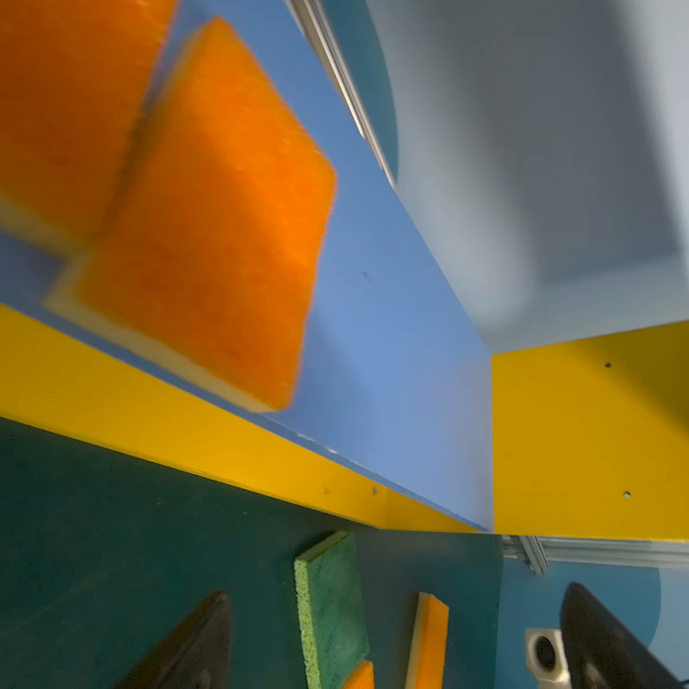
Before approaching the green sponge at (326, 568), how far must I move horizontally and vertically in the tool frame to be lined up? Left by 6.1 cm / down by 21.3 cm
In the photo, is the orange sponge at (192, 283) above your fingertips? Yes
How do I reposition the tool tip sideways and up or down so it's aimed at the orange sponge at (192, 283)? Left by 5.8 cm / up by 6.1 cm
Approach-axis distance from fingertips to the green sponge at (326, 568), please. 18.6 cm
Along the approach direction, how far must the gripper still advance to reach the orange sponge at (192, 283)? 5.2 cm
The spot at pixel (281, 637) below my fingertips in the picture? Yes
